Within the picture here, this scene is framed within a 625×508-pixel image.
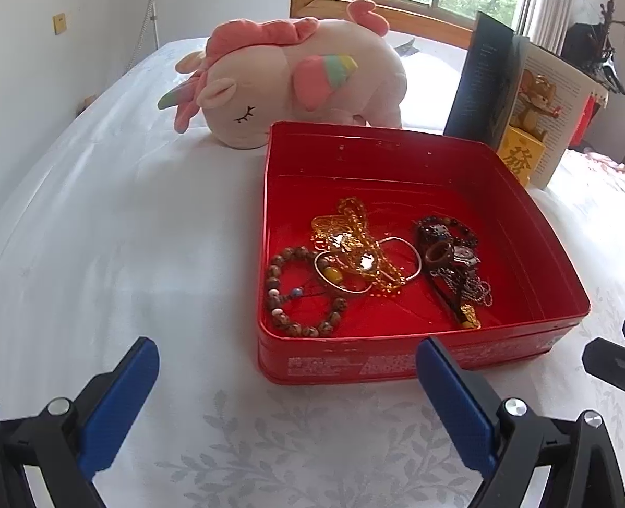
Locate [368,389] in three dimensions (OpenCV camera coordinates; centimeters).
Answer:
(3.9, 9.1, 20.0)

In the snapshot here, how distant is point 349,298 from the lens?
24.5cm

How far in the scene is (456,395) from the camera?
81 millimetres

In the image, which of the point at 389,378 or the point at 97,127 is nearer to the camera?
the point at 389,378

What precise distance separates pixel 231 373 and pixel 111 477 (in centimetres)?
11.3

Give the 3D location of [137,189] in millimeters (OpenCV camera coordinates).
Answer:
(-192, -73, 312)

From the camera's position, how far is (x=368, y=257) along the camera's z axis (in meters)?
0.26

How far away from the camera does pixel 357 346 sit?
0.511 ft

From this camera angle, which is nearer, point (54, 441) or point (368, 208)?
point (54, 441)

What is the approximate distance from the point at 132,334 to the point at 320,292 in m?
0.15

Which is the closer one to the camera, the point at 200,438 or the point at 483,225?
the point at 200,438

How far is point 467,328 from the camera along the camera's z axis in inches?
9.08

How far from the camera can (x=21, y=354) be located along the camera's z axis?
0.17 meters

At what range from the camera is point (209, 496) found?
142mm

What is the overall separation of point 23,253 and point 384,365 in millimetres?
361

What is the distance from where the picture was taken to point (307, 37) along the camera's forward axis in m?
0.32

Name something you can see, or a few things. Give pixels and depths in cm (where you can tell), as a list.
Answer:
- open book (515, 94): 27.2 cm
- brown bead bracelet (286, 298)
- pink unicorn plush (286, 78): 30.8 cm
- red tin box (395, 360): 17.4 cm

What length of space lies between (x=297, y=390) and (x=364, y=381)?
45 millimetres
